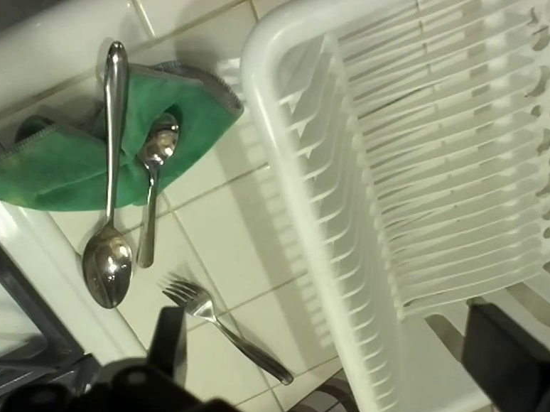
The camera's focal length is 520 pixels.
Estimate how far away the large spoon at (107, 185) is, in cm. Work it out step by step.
Physical size ~ 18.2 cm
Endpoints: (107, 55), (107, 307)
Apparent size = 307 - 55 = 252 px
Depth = focal length * physical size / apparent size = 520 * 18.2 / 252 = 37.6 cm
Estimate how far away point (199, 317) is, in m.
0.46
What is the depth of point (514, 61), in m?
0.40
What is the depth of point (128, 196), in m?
0.37
